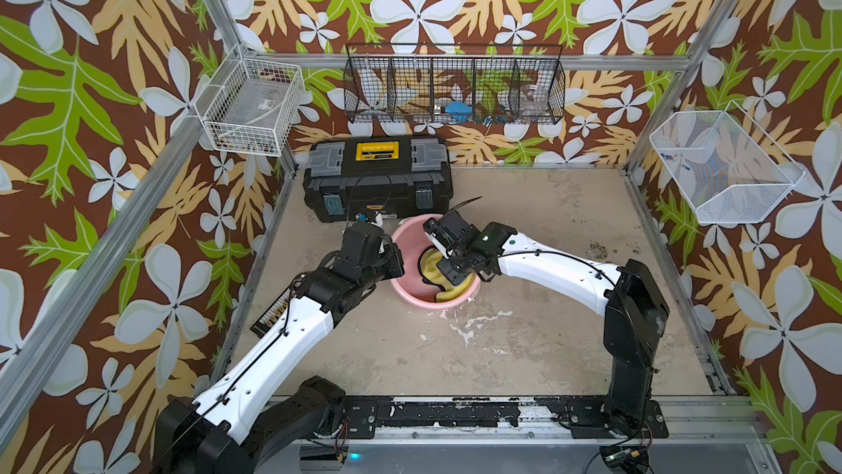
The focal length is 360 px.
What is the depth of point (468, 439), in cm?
74.5
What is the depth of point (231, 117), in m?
0.837
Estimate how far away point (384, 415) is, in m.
0.764
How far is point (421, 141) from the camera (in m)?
1.063
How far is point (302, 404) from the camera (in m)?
0.600
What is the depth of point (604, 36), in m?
0.914
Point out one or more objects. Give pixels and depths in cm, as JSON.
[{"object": "black plastic toolbox", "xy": [369, 176], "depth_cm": 96.6}, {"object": "blue object in black basket", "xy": [460, 110], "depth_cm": 96.3}, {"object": "black base rail", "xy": [353, 417], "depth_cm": 75.6}]
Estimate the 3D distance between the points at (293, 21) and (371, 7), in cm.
20.1
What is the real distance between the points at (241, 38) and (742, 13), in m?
1.212
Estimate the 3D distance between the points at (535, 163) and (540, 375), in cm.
71.0
